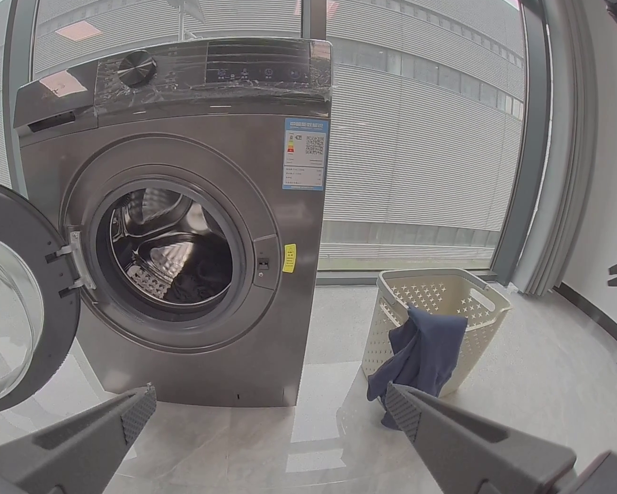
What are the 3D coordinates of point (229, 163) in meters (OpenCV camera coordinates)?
(-0.120, -0.133, 0.363)

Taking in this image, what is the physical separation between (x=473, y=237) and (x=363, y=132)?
1027 mm

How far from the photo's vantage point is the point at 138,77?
0.270 metres

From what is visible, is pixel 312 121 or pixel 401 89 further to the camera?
pixel 401 89

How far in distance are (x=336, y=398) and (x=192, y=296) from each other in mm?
524

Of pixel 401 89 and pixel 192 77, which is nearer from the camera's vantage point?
pixel 192 77

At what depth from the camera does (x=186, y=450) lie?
0.443 m

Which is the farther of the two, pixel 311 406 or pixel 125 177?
pixel 311 406

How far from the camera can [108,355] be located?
457 mm

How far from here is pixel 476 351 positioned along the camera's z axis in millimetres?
624

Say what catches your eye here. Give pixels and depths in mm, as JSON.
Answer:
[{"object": "garment", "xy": [418, 353], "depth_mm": 499}]

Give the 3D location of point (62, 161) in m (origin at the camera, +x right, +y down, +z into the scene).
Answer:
(-0.426, -0.165, 0.293)

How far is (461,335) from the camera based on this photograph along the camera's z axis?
0.497 m

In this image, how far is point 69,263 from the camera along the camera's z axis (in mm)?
337

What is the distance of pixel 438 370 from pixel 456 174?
3.940 feet

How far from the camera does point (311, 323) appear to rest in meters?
1.012

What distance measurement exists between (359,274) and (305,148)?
42.63 inches

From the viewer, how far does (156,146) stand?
1.085ft
